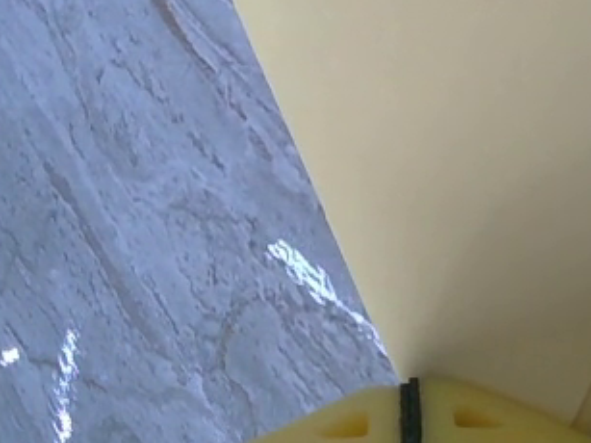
straight-line distance the surface at column 551, row 45 to the surface at column 561, row 68	0.2 centimetres
farther one between the surface at column 129, row 278 and the surface at column 218, row 137	The surface at column 129, row 278
camera range to the surface at column 551, row 45	6.4 centimetres
the surface at column 218, row 137 to the surface at column 27, row 366 straight line	11.4 centimetres
the surface at column 226, row 280 depth	12.2 centimetres
the surface at column 430, row 218 depth estimate	8.3 centimetres
